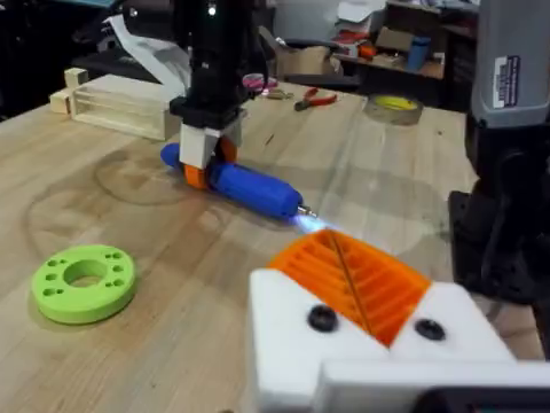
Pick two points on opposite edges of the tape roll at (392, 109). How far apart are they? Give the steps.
True size: about 10.0 cm
Opposite edges: (367, 103), (419, 115)
Size in pixels = sqrt((419 - 367)^2 + (115 - 103)^2) = 53 px
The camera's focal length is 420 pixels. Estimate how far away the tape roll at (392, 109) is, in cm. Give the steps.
Depth = focal length * true size / size in pixels = 420 * 10.0 / 53 = 79.2 cm
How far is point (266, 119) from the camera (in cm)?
77.2
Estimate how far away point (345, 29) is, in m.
2.444
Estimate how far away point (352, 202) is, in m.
0.545
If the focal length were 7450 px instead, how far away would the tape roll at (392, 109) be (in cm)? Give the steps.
Depth = focal length * true size / size in pixels = 7450 * 10.0 / 53 = 1405.7 cm
